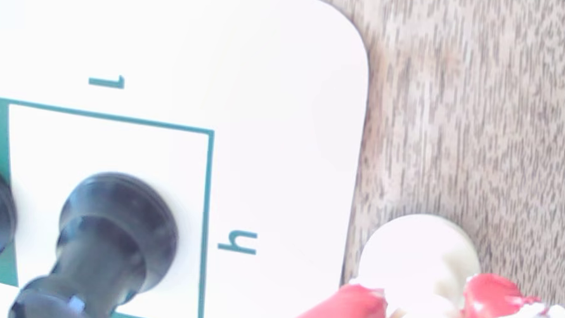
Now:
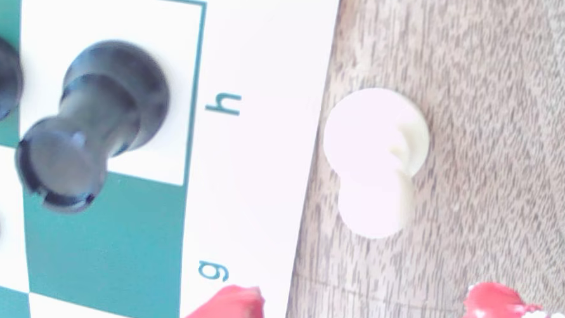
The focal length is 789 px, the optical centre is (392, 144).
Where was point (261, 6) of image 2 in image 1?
[275, 134]
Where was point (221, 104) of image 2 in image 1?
[235, 242]
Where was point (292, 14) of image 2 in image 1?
[310, 142]
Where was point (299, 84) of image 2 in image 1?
[322, 219]
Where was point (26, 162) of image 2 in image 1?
out of view
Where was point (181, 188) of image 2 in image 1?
out of view
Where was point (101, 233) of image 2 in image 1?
out of view
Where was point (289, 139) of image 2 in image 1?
[313, 277]
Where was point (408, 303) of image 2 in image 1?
out of view
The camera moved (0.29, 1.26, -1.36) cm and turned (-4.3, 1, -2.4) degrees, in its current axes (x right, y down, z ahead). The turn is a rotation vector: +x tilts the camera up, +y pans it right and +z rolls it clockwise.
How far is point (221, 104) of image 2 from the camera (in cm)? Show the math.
Same point in image 1: (235, 242)
Lens distortion: small
With the camera's turn undone = (235, 242) rotated by (4.3, -1, 2.4) degrees = (219, 176)
Shift in y = 176 - 104 = 72 px
Pixels from centre = 176 - 144 = 32 px
Depth = (focal length × move down - pixels from centre × move ahead) / shift = (789 × 1.26 - 32 × (-1.36)) / 72 = (994.14 - (-43.52)) / 72 = 1037.66 / 72 = 14.4 cm
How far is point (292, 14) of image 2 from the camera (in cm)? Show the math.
Same point in image 1: (310, 142)
Lens distortion: small
With the camera's turn undone = (310, 142) rotated by (4.3, -1, 2.4) degrees = (297, 79)
Shift in y = 79 - 14 = 65 px
Pixels from centre = 79 - 144 = -65 px
Depth = (focal length × move down - pixels from centre × move ahead) / shift = (789 × 1.26 - (-65) × (-1.36)) / 65 = (994.14 - 88.4) / 65 = 905.74 / 65 = 13.9 cm
